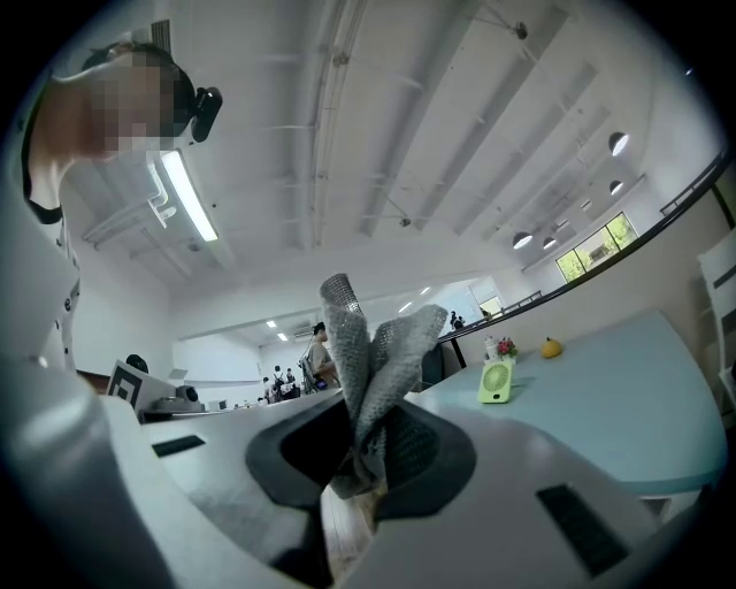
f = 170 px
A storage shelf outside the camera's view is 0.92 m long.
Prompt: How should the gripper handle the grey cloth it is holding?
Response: Keep a gentle but firm pinch on the cloth and move slowly so it doesn't slip or snag.

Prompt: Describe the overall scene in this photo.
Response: A wide fisheye view shows a bright indoor workspace with a white ceiling, hanging lamps and a pale blue-green tabletop. Dark gripper jaws hold a piece of grey textured fabric in the centre, and a person leans in at the left. Other people and equipment can be seen in the background.

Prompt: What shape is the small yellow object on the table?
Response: It is rounded, roughly like a ball.

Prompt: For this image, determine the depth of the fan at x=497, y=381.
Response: 0.51 m

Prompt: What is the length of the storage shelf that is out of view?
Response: The storage shelf is 0.92 m long.

